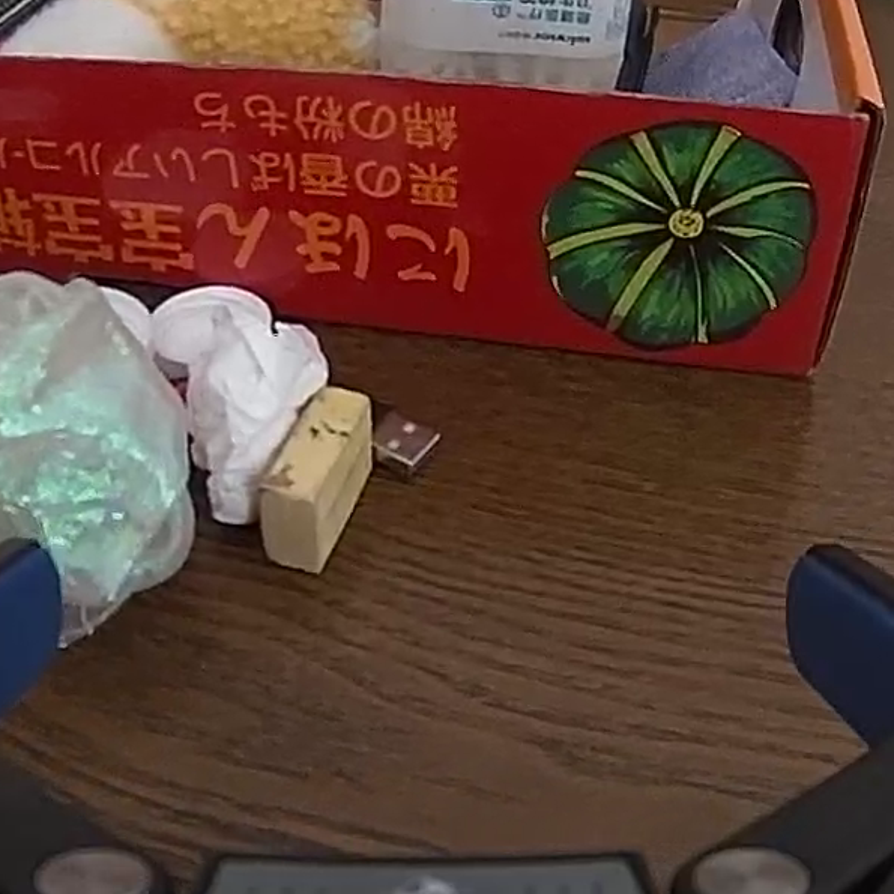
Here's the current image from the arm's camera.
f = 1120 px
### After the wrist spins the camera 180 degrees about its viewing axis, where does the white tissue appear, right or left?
Right.

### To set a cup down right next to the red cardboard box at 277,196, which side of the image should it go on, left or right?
Left.

